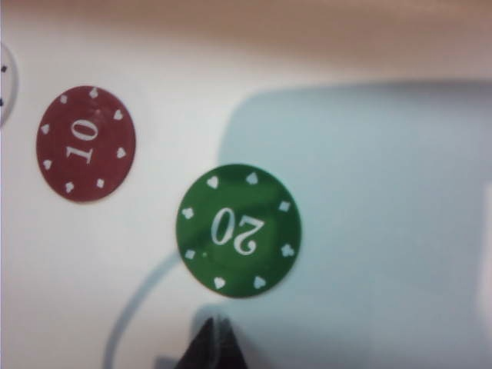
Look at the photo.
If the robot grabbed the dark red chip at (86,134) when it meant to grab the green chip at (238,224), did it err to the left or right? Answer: left
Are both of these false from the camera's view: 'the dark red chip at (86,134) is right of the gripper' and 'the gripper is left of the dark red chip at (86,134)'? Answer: yes
